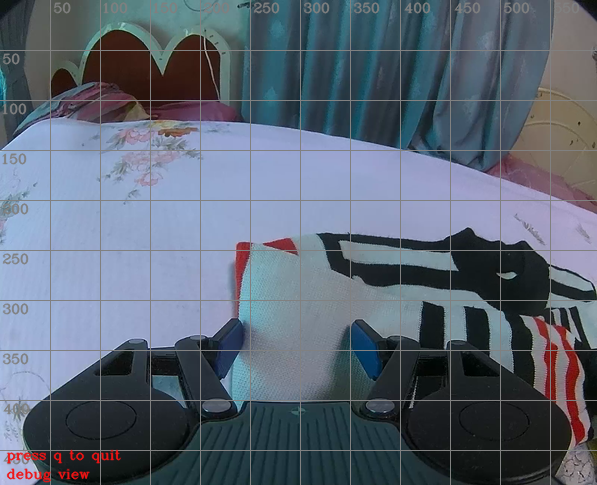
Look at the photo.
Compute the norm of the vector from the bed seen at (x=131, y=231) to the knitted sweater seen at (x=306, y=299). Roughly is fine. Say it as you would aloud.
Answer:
One hundred sixty millimetres
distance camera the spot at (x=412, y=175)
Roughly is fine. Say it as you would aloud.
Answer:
Three hundred nineteen millimetres
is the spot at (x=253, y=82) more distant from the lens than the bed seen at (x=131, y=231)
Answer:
Yep
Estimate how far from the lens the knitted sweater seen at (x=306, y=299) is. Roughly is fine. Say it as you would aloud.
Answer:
One hundred sixty millimetres
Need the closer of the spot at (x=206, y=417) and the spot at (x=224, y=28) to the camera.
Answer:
The spot at (x=206, y=417)
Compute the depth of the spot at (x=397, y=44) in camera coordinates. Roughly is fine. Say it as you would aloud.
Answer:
Nine hundred twenty-six millimetres
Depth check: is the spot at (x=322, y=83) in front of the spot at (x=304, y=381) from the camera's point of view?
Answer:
Nope
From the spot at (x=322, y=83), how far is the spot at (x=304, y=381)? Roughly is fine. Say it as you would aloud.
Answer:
One thousand three hundred two millimetres
